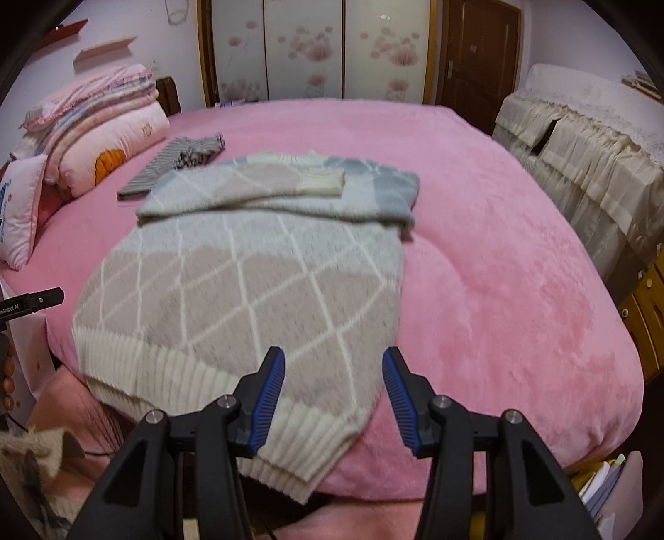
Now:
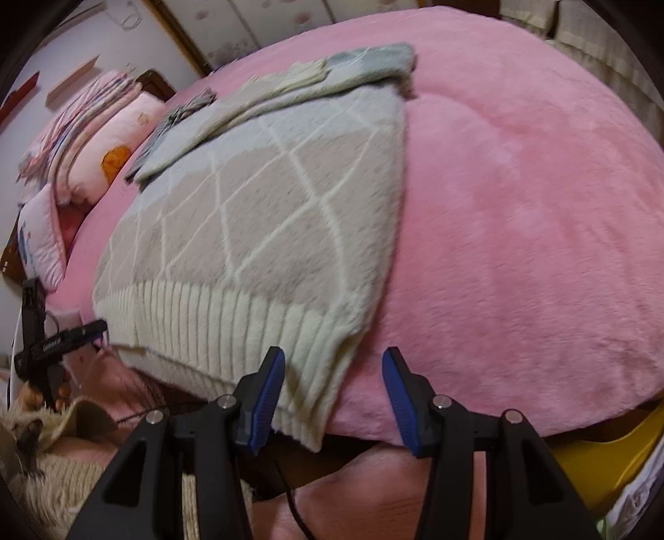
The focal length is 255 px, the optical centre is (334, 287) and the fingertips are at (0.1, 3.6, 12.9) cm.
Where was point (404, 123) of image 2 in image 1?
[403, 275]
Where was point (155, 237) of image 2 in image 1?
[173, 306]
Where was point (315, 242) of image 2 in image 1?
[333, 366]
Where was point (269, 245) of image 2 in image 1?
[297, 360]
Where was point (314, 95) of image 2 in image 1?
[333, 214]
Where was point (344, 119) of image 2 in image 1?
[358, 256]
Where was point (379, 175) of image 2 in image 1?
[385, 328]
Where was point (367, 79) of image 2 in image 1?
[380, 217]
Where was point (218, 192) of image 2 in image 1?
[242, 287]
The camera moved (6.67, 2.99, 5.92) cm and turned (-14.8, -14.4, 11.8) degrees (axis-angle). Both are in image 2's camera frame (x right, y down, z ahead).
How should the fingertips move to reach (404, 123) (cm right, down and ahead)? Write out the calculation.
Same point in image 1: (403, 275)
Lens distortion: too large to triangulate
Estimated depth ~ 15.9 cm
Right of the camera ~ 5.4 cm
Down from the camera ~ -12.5 cm
From the fingertips = (right, down, depth) - fingertips = (5.4, -12.5, 15.9) - (0.1, 3.6, 12.9) = (5.3, -16.1, 3.0) cm
Is that point where the fingertips would close? no
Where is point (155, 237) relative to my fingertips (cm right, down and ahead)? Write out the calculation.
Same point in image 1: (173, 306)
Lens distortion: too large to triangulate
Estimated depth ~ 20.1 cm
Right of the camera ~ -17.6 cm
Down from the camera ~ -4.8 cm
From the fingertips = (right, down, depth) - fingertips = (-17.6, -4.8, 20.1) - (0.1, 3.6, 12.9) = (-17.7, -8.4, 7.2) cm
Is that point where the fingertips would close? no
